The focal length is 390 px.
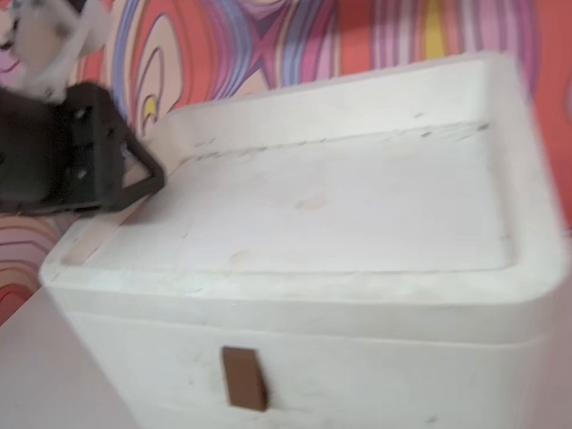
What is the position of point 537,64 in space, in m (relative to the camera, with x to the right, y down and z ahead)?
(0.296, -0.161, 0.504)

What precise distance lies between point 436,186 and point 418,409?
0.116 m

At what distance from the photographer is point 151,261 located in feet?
0.768

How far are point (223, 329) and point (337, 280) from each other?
6.6 centimetres

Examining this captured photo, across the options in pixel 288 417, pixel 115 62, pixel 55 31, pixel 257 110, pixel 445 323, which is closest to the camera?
pixel 445 323

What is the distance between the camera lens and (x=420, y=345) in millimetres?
162

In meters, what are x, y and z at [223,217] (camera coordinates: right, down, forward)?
(-0.042, 0.003, 0.262)

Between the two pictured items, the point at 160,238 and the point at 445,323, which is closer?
the point at 445,323

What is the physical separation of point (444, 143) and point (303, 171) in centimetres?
9.5

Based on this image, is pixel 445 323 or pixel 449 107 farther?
pixel 449 107

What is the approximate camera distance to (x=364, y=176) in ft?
0.856

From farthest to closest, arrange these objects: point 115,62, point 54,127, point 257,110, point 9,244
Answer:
1. point 9,244
2. point 115,62
3. point 257,110
4. point 54,127

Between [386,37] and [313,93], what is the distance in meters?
0.275

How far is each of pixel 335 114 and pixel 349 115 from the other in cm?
1.0

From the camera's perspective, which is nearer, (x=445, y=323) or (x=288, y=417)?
(x=445, y=323)

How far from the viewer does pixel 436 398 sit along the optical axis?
173 millimetres

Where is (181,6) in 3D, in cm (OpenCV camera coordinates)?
(-15.1, -27.3, 59.9)

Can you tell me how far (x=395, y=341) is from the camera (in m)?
0.164

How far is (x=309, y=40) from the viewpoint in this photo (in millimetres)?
571

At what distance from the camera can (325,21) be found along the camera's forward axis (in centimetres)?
55.4

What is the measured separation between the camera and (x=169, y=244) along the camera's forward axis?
0.249m

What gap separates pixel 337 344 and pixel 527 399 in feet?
0.276

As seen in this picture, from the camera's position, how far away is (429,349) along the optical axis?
162mm
